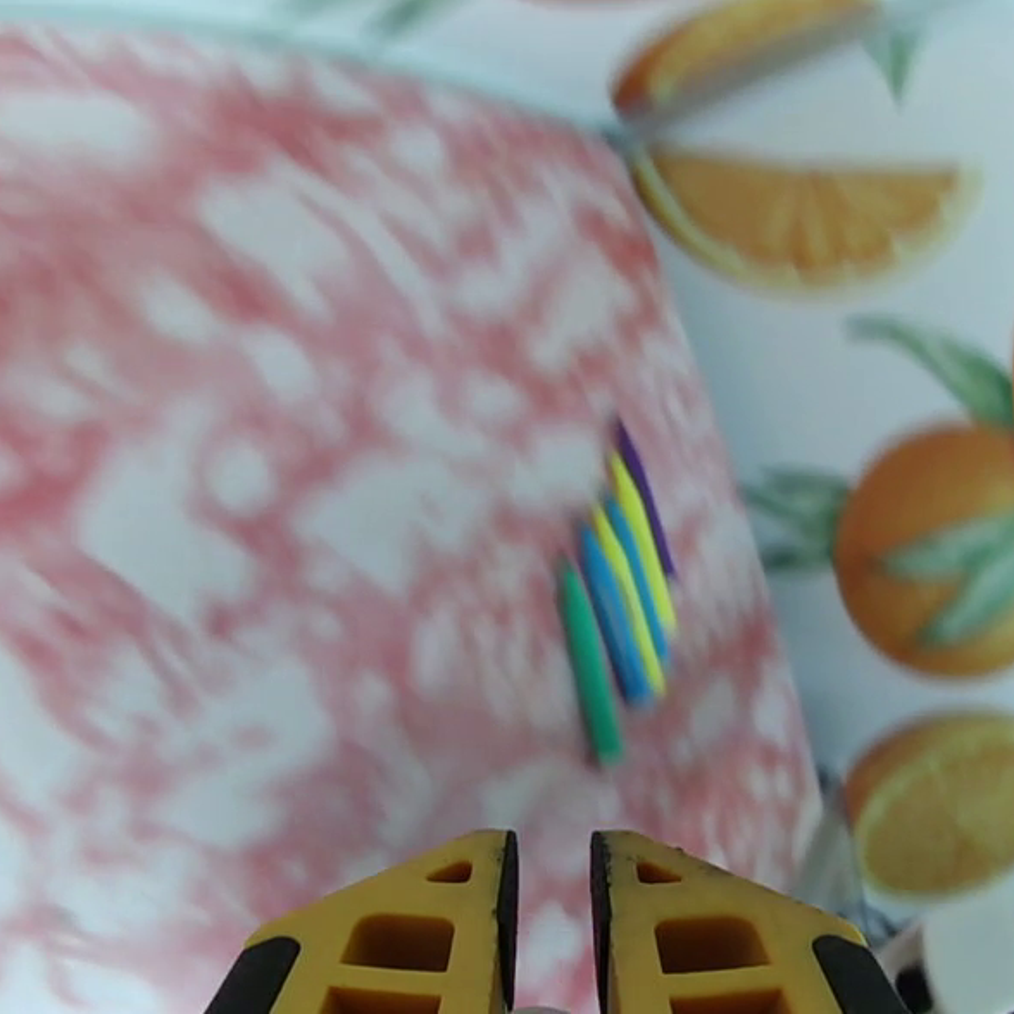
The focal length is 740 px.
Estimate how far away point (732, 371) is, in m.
0.704
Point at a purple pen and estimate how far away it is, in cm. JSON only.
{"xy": [621, 433], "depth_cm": 49.9}
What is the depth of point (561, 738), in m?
0.382
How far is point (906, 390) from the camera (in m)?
0.619
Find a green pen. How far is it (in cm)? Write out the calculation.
Pixel: (578, 618)
Endpoints: (564, 559), (612, 762)
Span in the image = √((612 - 564)² + (762 - 559)²) = 209 px
True span ≈ 12.1 cm
Distance from the camera = focal length · true span / span in the image = 740 · 12.1 / 209 = 42.8 cm
